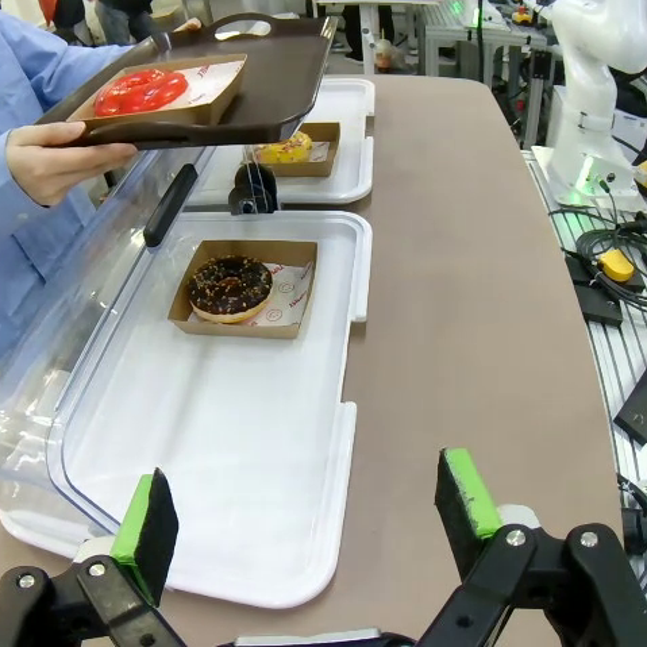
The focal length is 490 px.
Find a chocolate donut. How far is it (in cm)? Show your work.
Location: (231, 285)
Opposite edges: (189, 289), (270, 289)
Size in the image = 270 - 189 = 81 px
Physical size: about 8.9 cm
Distance = focal length * physical size / size in the image = 490 * 8.9 / 81 = 53.8 cm
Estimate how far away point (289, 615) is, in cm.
32.4
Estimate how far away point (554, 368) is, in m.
0.430
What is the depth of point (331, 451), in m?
0.387
